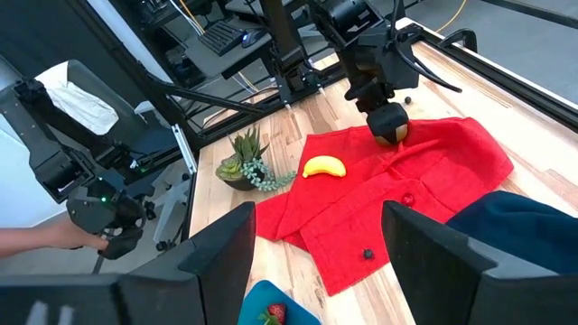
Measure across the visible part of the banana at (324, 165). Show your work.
Actual span ≈ 8.3 cm
Endpoints: (304, 166), (343, 165)
Span in pixels = √((343 - 304)² + (166 - 165)²) = 39 px
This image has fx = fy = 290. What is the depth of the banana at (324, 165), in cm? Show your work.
Distance from the camera = focal length × actual span / span in pixels = 290 × 8.3 / 39 = 61.7 cm
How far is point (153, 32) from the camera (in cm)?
335.9
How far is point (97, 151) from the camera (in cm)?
83.6
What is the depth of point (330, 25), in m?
0.456
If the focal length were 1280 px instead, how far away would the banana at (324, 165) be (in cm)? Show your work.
Distance from the camera = focal length × actual span / span in pixels = 1280 × 8.3 / 39 = 272.4 cm
